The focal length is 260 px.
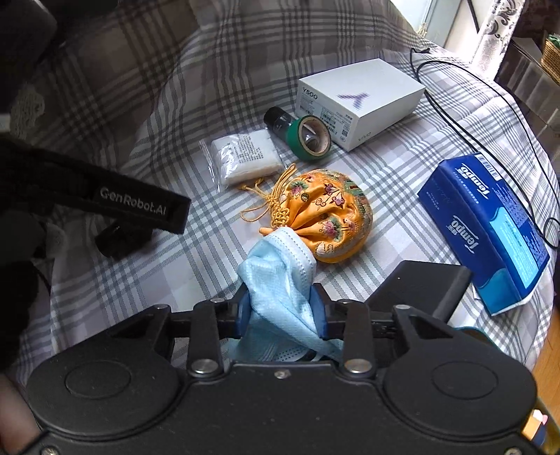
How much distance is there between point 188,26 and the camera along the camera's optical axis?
194 millimetres

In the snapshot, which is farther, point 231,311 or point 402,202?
point 402,202

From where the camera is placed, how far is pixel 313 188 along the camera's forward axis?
0.657 ft

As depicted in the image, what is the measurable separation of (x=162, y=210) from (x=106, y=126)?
190mm

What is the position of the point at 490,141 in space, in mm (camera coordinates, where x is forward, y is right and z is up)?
(345, 378, 158)

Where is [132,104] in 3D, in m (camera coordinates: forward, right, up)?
(0.215, -0.153, 0.127)

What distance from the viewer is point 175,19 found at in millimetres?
188

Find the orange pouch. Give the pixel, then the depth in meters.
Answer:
[329,212], 0.199 meters

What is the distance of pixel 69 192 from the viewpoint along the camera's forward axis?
0.08m

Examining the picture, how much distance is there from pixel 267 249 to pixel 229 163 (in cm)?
13.1

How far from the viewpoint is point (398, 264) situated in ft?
0.71

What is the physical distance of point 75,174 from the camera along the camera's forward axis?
76mm

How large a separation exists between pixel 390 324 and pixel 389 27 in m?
0.53

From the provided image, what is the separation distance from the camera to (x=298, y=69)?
300 mm

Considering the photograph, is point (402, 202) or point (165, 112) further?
point (402, 202)

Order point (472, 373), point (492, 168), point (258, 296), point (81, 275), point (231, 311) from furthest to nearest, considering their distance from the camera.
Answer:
point (492, 168) > point (81, 275) > point (258, 296) > point (231, 311) > point (472, 373)

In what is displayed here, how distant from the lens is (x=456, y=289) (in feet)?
0.49

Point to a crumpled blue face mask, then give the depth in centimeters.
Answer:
[280,279], 13.0 centimeters

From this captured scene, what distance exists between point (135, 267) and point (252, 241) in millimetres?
111
